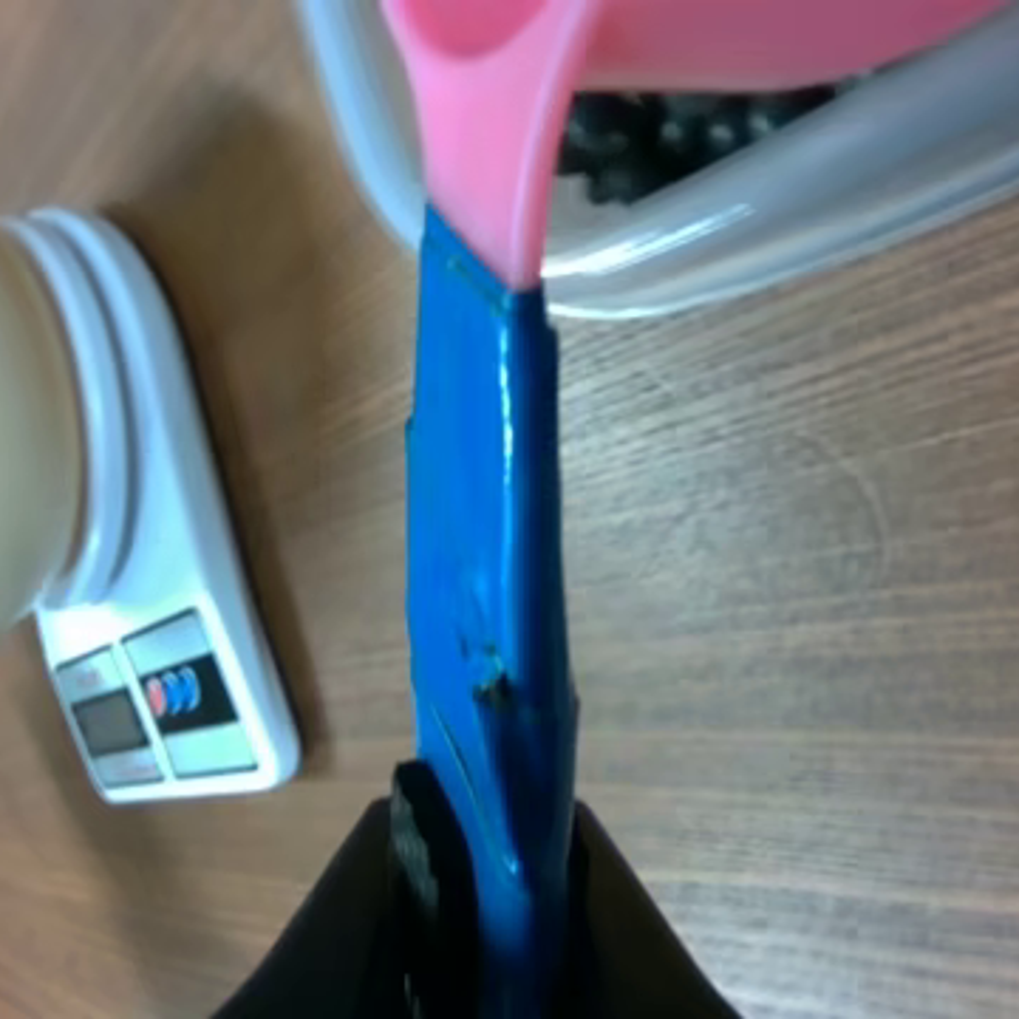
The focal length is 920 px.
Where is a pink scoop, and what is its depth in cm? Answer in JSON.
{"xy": [499, 55], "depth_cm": 6.6}
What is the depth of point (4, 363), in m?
0.258
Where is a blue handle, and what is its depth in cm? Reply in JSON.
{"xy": [485, 564], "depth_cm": 7.0}
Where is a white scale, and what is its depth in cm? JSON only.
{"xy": [159, 655], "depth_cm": 31.1}
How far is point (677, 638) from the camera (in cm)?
18.9
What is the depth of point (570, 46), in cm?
6.1
